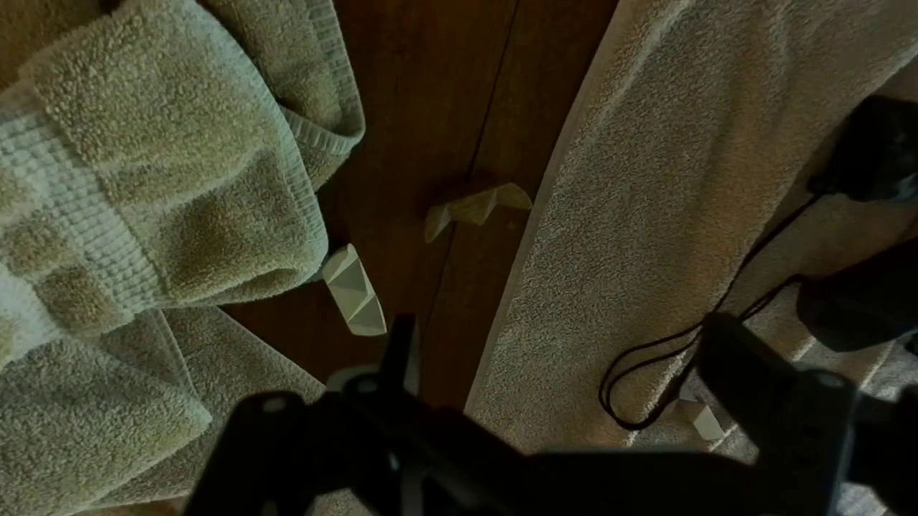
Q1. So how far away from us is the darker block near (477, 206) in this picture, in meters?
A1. About 0.347m.

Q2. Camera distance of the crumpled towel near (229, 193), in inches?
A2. About 11.4in.

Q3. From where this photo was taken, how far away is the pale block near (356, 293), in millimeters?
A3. About 359mm.

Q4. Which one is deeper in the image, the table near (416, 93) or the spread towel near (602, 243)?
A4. The spread towel.

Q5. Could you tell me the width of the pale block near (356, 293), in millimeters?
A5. About 27mm.

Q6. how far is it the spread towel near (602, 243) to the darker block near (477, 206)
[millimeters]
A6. About 113mm.

